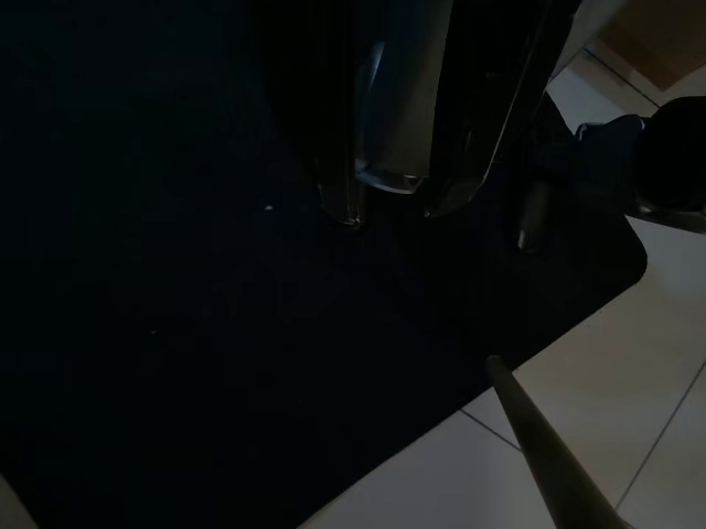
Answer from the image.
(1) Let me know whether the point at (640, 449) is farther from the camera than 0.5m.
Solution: Yes
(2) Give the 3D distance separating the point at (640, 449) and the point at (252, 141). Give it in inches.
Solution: 29.0
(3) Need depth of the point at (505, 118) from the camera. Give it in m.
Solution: 0.069
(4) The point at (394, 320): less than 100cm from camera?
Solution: Yes
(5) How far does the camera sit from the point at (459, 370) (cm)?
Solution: 63.1
